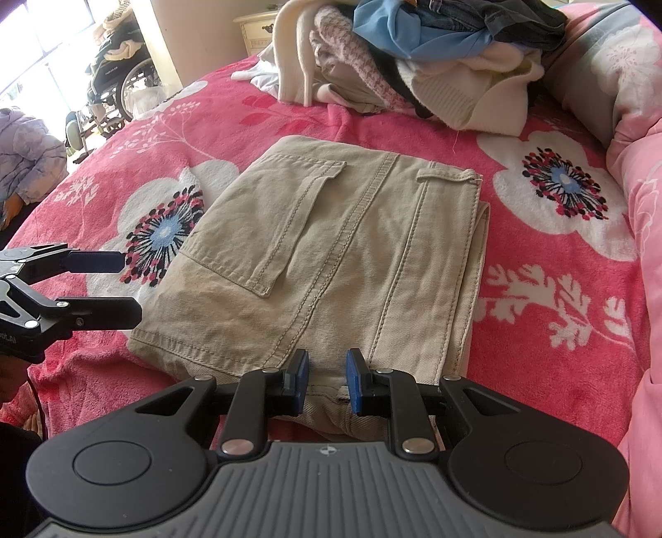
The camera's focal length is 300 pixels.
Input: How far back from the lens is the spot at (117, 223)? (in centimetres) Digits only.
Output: 33.1
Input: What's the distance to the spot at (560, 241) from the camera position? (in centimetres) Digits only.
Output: 21.9
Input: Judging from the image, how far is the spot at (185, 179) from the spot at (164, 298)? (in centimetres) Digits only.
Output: 20.8
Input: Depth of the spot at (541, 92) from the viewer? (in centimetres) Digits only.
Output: 36.8
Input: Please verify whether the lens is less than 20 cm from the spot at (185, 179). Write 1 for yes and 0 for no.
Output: 0
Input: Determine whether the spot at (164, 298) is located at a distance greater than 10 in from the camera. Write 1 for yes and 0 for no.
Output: 0
